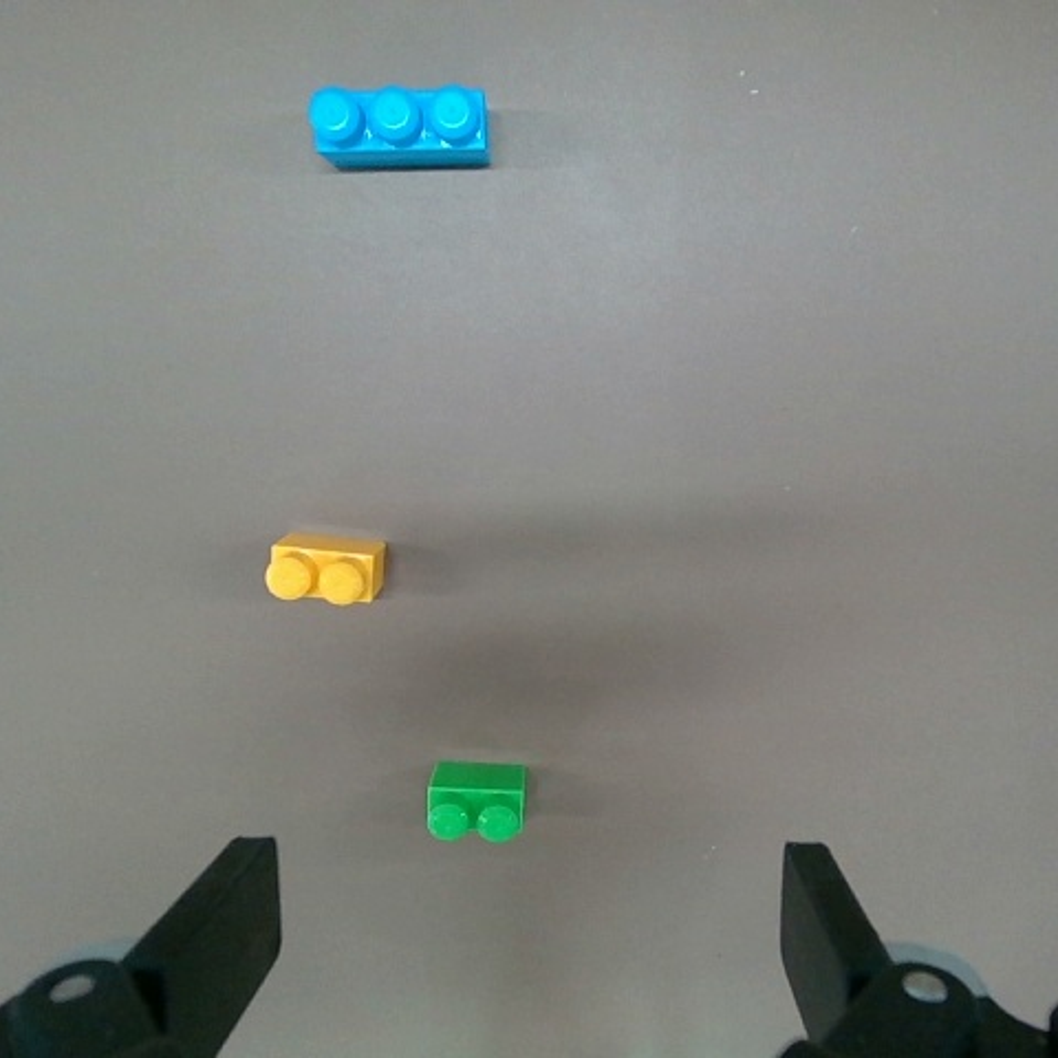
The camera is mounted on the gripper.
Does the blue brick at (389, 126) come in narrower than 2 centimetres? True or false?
False.
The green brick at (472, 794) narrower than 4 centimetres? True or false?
False.
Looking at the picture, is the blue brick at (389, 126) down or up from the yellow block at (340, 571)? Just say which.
up
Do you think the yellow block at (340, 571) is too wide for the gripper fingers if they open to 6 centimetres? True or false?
False.
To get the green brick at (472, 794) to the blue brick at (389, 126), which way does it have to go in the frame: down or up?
up
